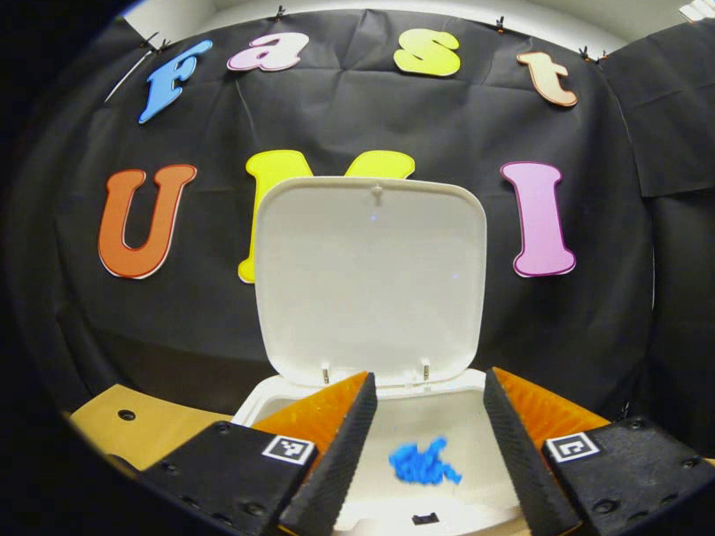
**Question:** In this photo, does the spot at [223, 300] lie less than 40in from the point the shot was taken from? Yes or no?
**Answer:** yes

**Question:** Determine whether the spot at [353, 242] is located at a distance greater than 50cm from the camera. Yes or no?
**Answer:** no

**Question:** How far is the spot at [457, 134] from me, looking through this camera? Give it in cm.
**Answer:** 50.5cm

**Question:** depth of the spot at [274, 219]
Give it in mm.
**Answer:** 190mm

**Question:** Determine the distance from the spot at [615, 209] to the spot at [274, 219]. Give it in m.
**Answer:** 0.719m

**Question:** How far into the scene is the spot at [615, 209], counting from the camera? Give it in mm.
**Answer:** 450mm

